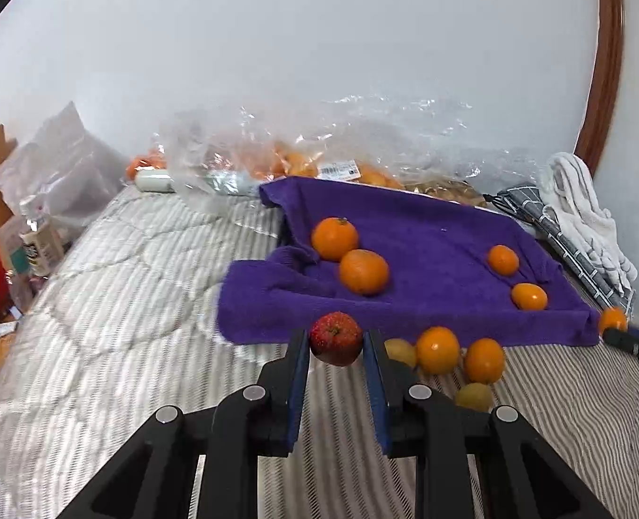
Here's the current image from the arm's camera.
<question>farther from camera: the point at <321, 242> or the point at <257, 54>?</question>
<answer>The point at <257, 54>.</answer>
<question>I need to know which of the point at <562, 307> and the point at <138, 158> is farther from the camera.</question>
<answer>The point at <138, 158>.</answer>
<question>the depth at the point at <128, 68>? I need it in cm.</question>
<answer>35.0 cm.</answer>
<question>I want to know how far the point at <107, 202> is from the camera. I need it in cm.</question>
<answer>41.6 cm.</answer>
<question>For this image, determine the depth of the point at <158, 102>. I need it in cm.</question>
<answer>40.2 cm.</answer>
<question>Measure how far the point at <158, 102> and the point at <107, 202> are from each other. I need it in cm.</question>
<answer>19.9 cm.</answer>
